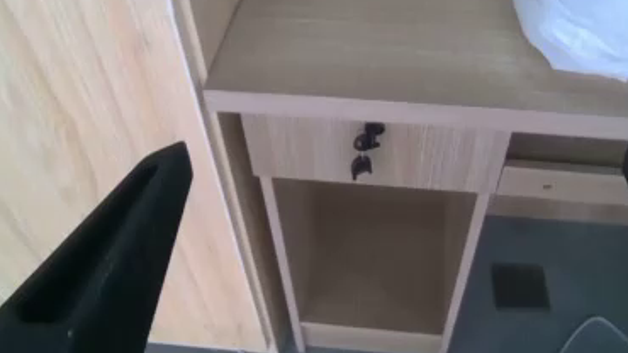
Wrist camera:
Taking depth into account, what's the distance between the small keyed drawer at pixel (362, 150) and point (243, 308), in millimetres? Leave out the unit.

381

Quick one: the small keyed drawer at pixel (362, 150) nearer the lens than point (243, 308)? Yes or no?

yes

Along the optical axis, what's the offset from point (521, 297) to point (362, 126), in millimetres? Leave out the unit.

-486

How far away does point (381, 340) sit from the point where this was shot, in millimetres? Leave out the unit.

931

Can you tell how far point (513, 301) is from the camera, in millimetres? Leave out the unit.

1023

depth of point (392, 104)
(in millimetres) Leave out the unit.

507

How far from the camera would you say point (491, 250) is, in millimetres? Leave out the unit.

1091

